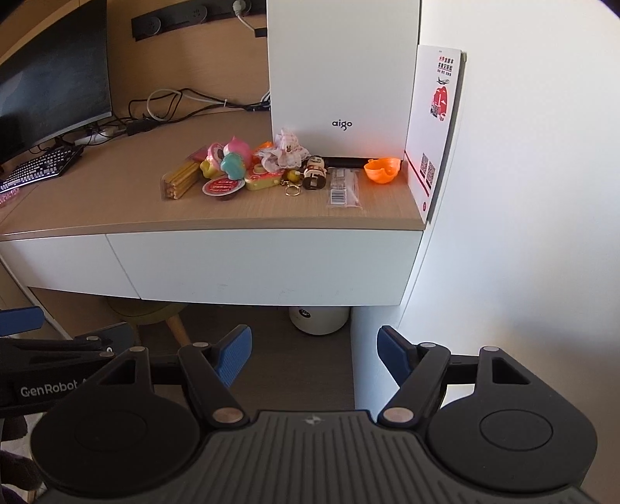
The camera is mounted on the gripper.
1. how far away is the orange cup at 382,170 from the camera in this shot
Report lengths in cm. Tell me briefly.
Roughly 39.8 cm.
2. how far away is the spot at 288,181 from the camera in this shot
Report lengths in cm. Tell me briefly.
Roughly 41.7 cm.
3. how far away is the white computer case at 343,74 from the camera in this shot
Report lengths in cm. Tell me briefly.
Roughly 33.2 cm.
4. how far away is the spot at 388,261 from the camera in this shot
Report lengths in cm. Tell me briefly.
Roughly 39.5 cm.
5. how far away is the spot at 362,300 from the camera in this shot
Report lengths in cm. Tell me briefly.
Roughly 44.8 cm.
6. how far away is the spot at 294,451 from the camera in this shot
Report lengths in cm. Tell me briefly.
Roughly 4.6 cm.
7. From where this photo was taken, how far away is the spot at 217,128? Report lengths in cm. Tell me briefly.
The depth is 63.3 cm.
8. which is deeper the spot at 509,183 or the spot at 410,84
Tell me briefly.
The spot at 410,84 lies farther out.
